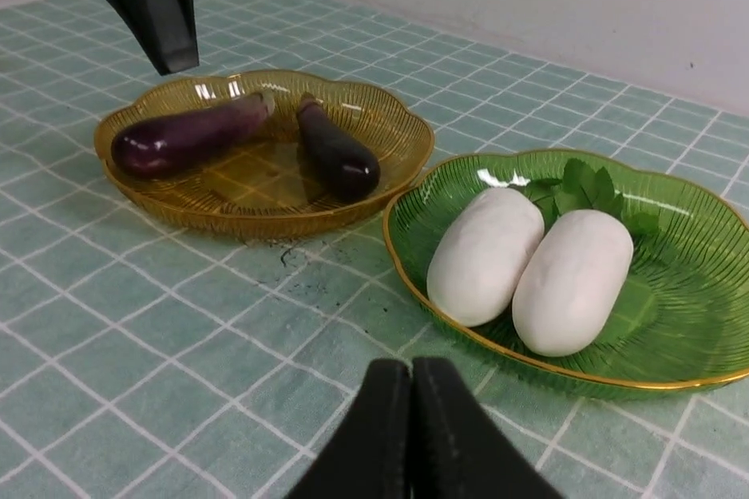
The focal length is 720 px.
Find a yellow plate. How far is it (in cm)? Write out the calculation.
Location: (253, 196)
Edge pixels: (97, 154), (429, 154)
Span in the image = 429 - 97 = 332 px
Actual span: about 25.3 cm
Distance from the camera = focal length * actual span / span in the image = 720 * 25.3 / 332 = 54.9 cm
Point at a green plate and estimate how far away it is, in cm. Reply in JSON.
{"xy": [700, 324], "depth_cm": 46.4}
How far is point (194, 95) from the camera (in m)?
0.646
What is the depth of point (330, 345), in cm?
42.9
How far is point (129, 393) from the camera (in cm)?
39.4
